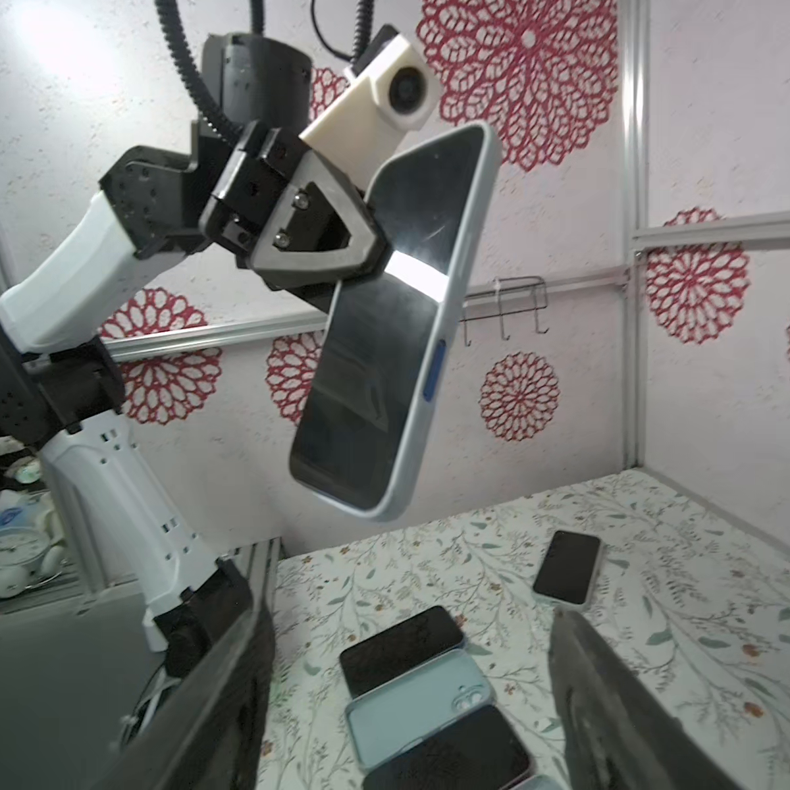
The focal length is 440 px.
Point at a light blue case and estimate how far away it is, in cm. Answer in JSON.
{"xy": [442, 689], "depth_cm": 48.2}
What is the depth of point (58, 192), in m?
0.63
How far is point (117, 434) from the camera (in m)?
0.44
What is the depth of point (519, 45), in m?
0.74
